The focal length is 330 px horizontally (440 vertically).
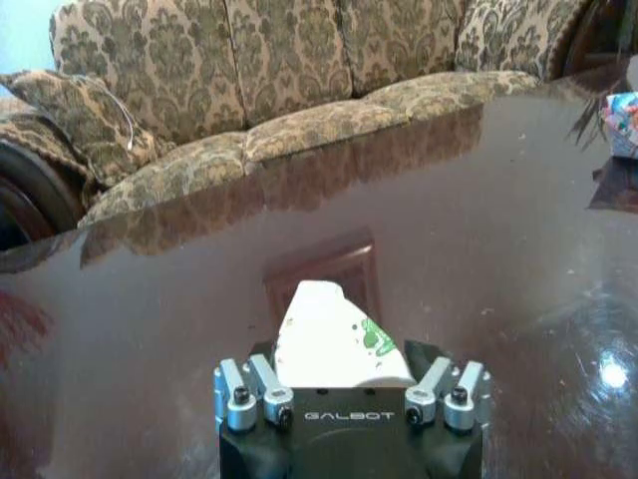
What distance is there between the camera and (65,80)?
1091 mm

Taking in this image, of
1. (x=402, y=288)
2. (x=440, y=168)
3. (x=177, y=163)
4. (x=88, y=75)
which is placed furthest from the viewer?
(x=88, y=75)

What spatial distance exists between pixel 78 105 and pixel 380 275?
1231 mm

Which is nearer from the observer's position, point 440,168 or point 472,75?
point 440,168

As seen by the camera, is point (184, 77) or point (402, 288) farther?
point (184, 77)

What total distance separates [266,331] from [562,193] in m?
0.330

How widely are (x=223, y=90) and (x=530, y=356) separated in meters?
1.506

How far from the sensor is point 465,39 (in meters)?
1.551

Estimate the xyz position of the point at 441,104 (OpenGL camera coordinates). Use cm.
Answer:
(40.7, 36.3, -110.6)

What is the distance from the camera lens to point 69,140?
3.500 ft

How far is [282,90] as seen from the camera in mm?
1502

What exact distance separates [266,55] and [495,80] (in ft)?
3.149

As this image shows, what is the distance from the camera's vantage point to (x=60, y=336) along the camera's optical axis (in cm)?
33.8

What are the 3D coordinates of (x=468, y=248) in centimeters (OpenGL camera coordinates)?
(13.6, -0.2, -30.2)

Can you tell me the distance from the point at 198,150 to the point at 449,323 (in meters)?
1.178

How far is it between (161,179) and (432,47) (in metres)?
1.306

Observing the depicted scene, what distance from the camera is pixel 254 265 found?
364 millimetres

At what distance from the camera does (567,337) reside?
8.10 inches

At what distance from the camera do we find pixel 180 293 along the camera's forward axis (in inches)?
13.85

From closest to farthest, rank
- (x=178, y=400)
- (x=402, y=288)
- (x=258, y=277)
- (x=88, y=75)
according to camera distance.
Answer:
(x=178, y=400), (x=402, y=288), (x=258, y=277), (x=88, y=75)

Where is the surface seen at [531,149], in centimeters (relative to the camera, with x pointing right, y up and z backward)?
(30.5, 10.5, -46.8)

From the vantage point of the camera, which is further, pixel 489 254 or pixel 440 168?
pixel 440 168

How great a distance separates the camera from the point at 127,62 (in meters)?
1.387
